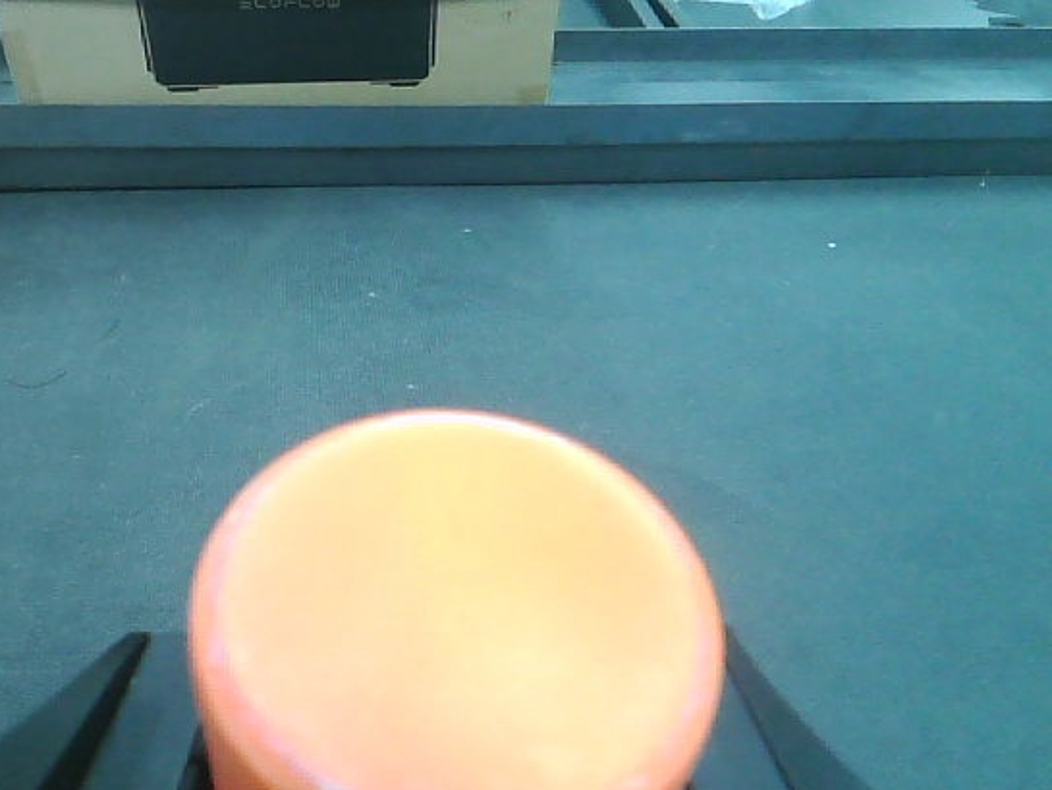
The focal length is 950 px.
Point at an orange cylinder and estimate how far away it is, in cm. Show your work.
Pixel: (458, 626)
Opposite edges: (193, 667), (720, 667)
Size in pixels = 720 - 193 = 527 px
Real size ≈ 4.5 cm
Depth = focal length * real size / size in pixels = 950 * 4.5 / 527 = 8.1 cm
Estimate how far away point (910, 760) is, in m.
0.46
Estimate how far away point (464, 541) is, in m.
0.09
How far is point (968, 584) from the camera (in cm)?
54.6
